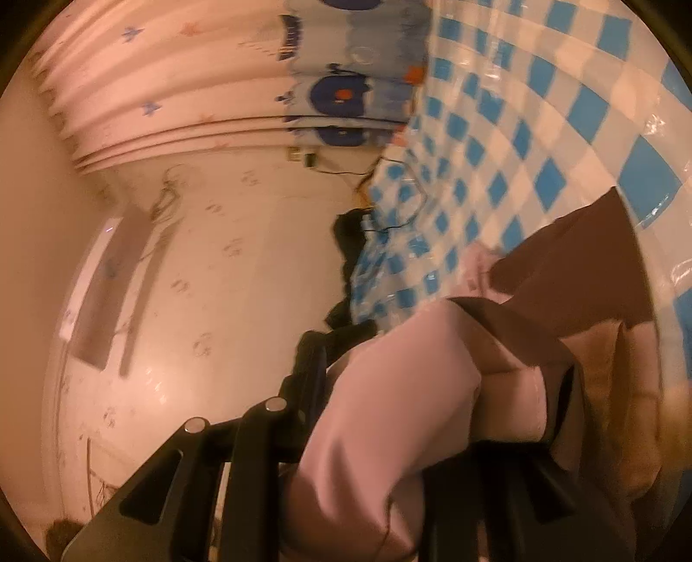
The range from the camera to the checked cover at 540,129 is 8.9 in.
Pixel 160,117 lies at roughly 31.0 in from the camera.
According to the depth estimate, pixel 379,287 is 32.1 in from the camera.
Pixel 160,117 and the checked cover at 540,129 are 53.4 in apart.
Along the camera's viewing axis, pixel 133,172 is 47.5 in out.
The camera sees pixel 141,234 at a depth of 45.9 in.
